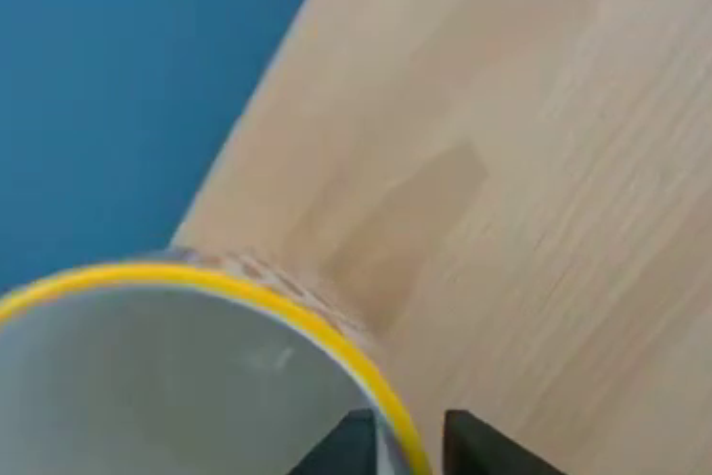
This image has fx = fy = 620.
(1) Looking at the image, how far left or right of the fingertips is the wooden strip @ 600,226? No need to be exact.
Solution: I'd say 0.06 m to the right.
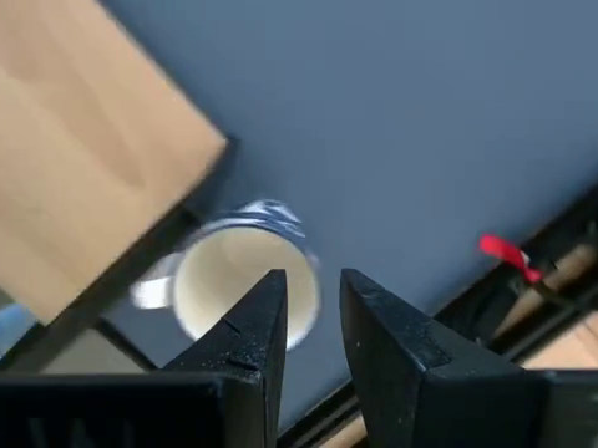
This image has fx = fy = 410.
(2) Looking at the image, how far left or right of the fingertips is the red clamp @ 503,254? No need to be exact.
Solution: I'd say 0.16 m to the right.
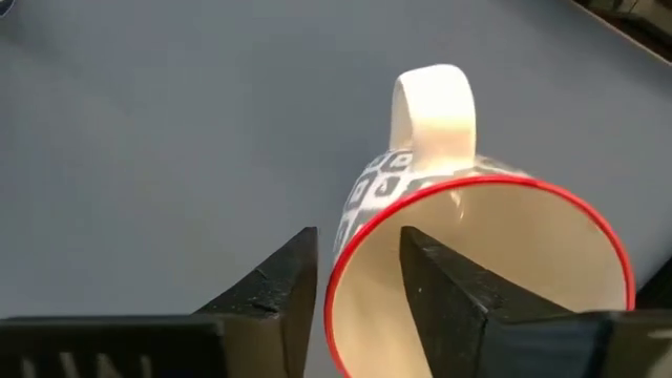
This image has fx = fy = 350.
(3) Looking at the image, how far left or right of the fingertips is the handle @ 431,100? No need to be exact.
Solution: I'd say 0.02 m to the right.
